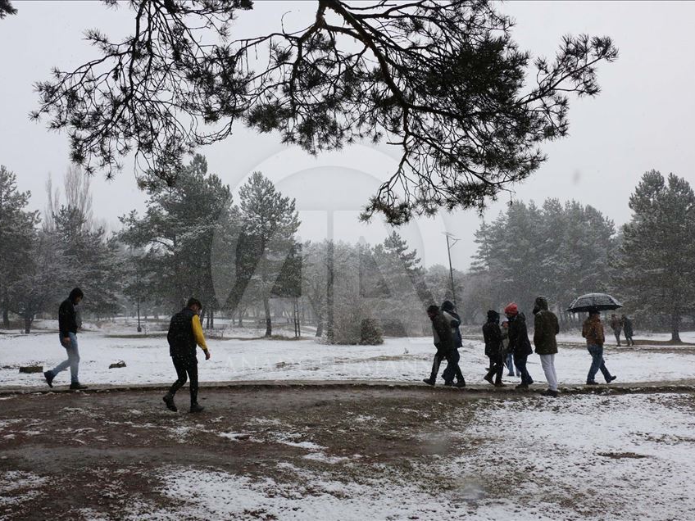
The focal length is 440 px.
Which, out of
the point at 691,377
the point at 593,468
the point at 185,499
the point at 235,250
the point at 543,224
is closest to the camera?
the point at 185,499

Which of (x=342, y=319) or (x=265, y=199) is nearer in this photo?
(x=342, y=319)

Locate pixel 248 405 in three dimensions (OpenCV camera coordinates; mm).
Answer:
(-1703, 2488, 7440)

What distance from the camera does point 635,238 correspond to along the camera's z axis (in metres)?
33.7

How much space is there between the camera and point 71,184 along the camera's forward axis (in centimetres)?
4675

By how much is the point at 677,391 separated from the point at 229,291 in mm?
29773

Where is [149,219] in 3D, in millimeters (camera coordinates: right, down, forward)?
(-15135, -3099, 32756)

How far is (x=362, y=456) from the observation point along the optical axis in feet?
16.2

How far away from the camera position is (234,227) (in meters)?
33.5

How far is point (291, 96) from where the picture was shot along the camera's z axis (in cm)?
636

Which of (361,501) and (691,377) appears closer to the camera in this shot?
(361,501)

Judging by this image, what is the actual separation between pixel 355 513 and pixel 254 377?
860cm

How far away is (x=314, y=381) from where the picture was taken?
31.7 ft

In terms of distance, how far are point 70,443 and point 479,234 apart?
68616 millimetres

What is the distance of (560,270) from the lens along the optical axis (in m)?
51.4

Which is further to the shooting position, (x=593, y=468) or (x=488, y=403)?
(x=488, y=403)

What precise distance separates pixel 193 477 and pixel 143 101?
198 inches

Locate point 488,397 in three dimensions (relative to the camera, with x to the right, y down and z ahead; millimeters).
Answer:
(2671, 2602, 8374)

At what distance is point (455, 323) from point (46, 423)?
7.54 m

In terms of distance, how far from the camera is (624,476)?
4.45 meters

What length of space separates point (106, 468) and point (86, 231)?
46.6 m

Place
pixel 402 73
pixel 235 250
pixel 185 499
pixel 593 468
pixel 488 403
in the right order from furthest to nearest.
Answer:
pixel 235 250 > pixel 488 403 > pixel 402 73 > pixel 593 468 > pixel 185 499

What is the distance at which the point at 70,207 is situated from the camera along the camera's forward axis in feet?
149
